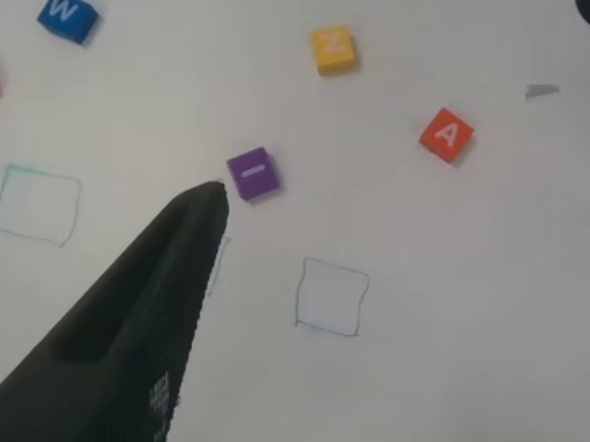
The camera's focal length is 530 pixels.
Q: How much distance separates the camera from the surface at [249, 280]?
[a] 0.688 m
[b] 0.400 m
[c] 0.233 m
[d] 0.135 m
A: b
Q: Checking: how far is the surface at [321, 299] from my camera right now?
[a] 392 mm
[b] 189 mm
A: a
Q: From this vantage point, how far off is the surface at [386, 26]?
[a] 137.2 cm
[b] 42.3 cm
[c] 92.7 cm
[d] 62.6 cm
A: b
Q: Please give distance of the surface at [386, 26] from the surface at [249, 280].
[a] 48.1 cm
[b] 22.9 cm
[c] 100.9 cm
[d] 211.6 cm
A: b
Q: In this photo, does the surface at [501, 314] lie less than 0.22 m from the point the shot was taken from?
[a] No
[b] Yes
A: a
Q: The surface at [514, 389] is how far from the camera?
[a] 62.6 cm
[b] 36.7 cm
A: b
